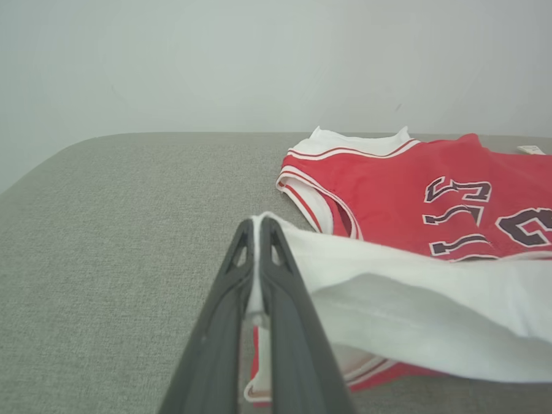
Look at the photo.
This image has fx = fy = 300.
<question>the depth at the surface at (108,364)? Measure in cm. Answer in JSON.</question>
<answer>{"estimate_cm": 16.2}</answer>
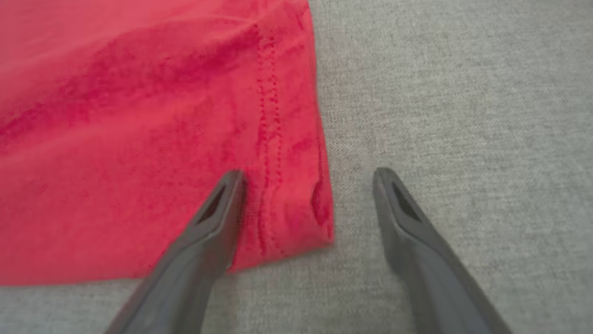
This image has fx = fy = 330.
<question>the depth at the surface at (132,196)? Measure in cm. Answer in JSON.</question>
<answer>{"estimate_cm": 11.0}</answer>
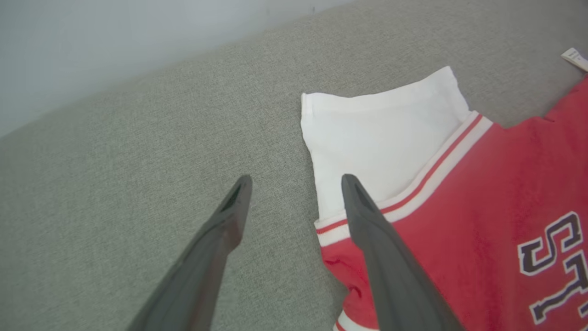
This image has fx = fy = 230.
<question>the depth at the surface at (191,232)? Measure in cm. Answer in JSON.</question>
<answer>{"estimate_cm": 16.7}</answer>
